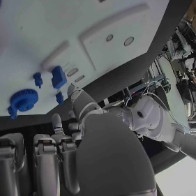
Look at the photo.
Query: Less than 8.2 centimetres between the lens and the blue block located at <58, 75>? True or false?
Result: false
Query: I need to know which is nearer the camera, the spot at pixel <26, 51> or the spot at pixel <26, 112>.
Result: the spot at pixel <26, 51>
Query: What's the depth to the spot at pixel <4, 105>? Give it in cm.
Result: 13.0 centimetres
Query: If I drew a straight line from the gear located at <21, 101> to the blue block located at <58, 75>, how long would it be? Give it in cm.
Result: 9.3 centimetres
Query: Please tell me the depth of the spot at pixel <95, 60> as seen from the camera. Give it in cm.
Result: 19.1 centimetres
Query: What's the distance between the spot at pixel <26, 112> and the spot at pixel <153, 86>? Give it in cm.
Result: 175.7 centimetres
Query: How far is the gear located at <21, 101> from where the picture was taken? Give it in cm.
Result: 14.6 centimetres
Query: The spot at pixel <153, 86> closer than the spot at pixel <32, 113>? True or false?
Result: false
